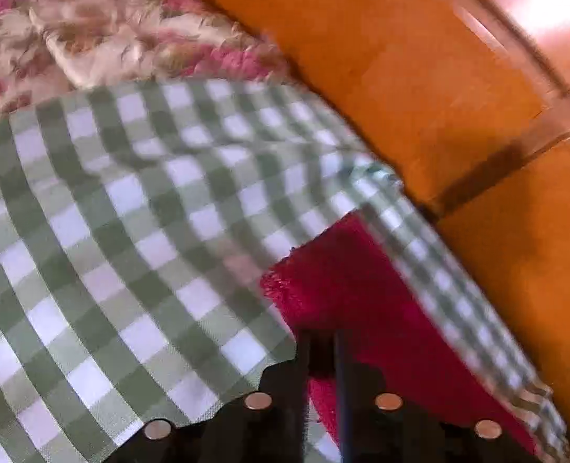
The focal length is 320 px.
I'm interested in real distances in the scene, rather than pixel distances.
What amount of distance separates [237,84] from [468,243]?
25.5cm

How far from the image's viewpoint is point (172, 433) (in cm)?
6.5

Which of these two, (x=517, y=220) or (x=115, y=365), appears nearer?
(x=115, y=365)

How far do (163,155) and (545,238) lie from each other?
311 millimetres

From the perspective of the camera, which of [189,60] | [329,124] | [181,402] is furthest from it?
[329,124]

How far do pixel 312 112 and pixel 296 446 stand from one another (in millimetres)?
218

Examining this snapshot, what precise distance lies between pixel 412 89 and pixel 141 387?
0.295 meters

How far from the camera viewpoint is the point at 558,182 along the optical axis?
201mm

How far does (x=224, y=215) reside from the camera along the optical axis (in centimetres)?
15.7

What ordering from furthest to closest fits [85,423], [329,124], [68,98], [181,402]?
[329,124], [68,98], [181,402], [85,423]

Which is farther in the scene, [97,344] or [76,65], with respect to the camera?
[76,65]

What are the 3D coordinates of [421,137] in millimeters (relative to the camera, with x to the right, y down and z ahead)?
(124, -90, 273)

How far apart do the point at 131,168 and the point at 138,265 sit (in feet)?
0.157

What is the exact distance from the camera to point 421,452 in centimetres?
5.3

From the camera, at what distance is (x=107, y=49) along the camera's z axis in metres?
0.161

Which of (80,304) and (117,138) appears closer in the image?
(80,304)

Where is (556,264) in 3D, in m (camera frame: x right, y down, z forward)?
(0.256, 0.025, 0.226)

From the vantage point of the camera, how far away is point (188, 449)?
0.216 feet

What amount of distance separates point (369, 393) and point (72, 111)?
0.179 m

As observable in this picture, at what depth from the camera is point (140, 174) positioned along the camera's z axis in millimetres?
140

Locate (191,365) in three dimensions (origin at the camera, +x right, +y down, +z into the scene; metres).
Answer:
(-0.037, 0.051, 0.114)

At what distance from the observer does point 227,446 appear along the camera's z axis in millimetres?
59

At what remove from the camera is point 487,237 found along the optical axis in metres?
0.269
